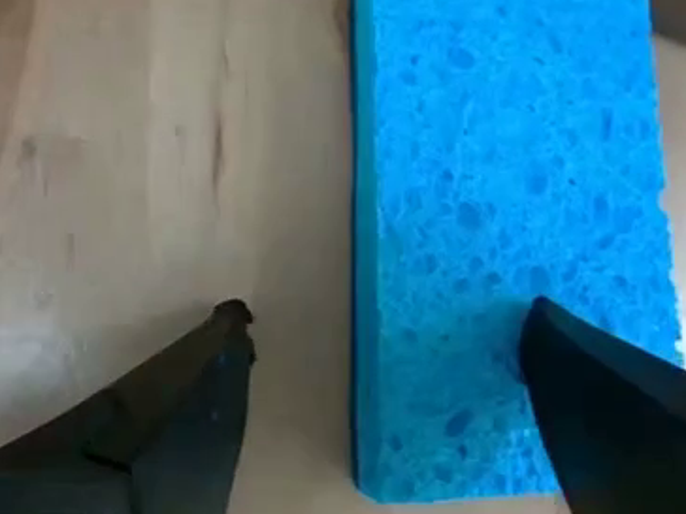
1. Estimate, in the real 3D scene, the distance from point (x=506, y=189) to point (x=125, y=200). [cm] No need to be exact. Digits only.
7
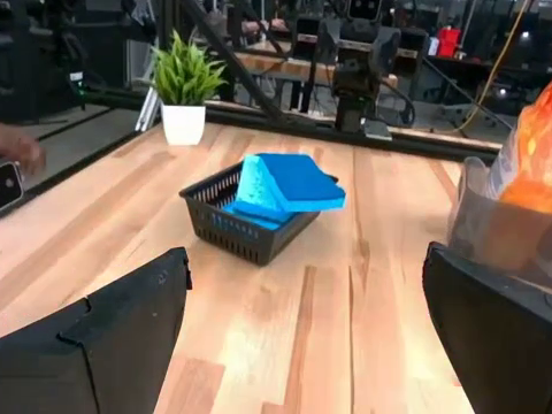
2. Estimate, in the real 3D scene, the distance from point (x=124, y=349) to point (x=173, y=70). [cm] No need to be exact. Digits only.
56
